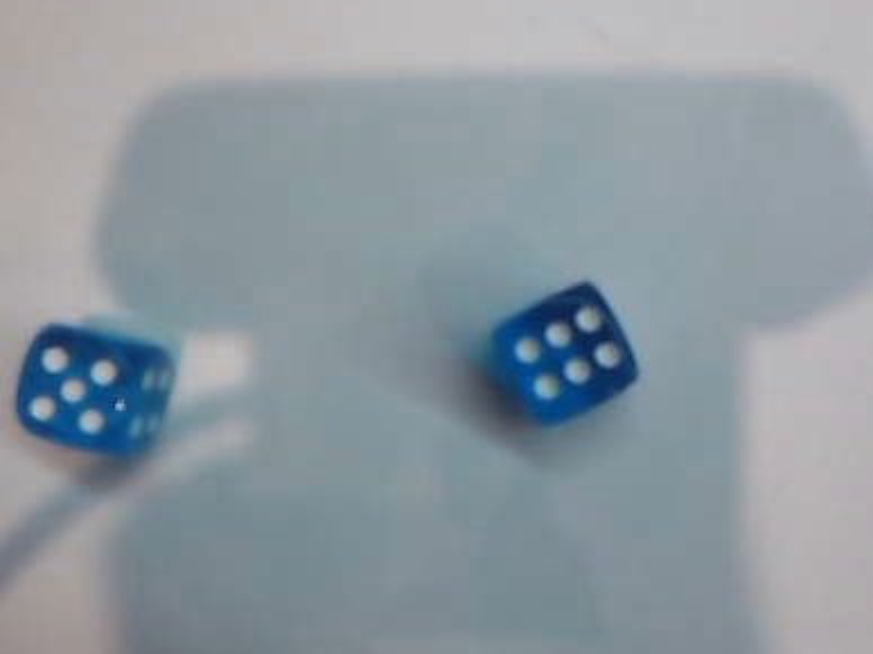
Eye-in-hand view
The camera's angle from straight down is 3 deg.
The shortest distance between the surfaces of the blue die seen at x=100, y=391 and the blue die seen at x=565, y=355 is 3.4cm.
